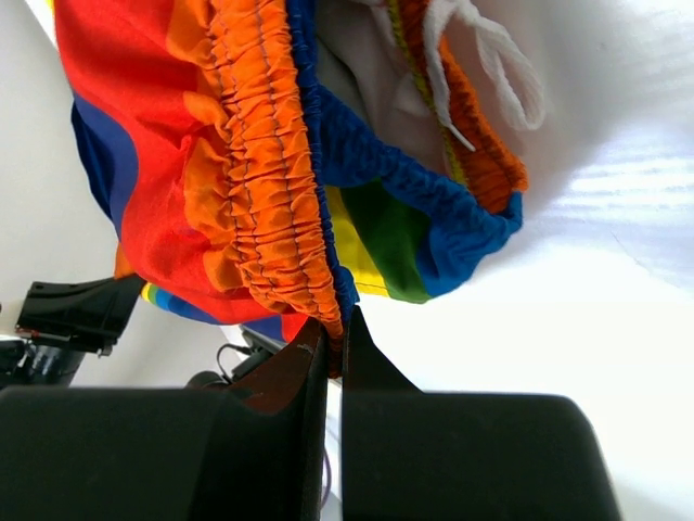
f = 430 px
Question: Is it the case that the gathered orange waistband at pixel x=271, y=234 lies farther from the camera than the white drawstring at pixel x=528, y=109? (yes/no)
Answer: No

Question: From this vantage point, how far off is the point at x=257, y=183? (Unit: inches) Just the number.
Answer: 4.5

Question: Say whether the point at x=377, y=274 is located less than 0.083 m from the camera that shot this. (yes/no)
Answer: No

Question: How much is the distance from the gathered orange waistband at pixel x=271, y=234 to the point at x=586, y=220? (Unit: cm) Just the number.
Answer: 11.3

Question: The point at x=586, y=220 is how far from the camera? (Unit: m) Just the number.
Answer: 0.153

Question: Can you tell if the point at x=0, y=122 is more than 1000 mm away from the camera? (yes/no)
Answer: No

